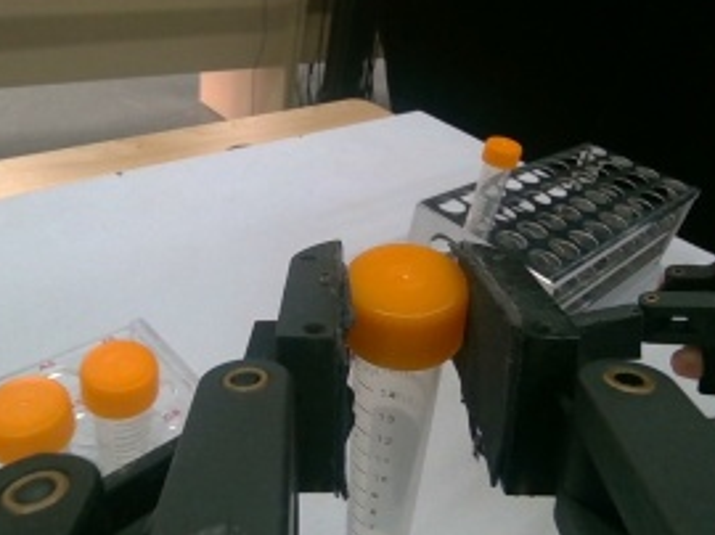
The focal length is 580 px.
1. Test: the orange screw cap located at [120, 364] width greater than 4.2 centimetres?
no
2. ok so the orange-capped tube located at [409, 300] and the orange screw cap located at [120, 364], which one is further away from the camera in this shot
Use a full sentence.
Checking the orange-capped tube located at [409, 300] against the orange screw cap located at [120, 364], the farther from the camera turns out to be the orange screw cap.
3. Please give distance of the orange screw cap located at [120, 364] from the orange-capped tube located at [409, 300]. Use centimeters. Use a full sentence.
The Euclidean distance from the orange screw cap located at [120, 364] to the orange-capped tube located at [409, 300] measures 9.9 centimetres.
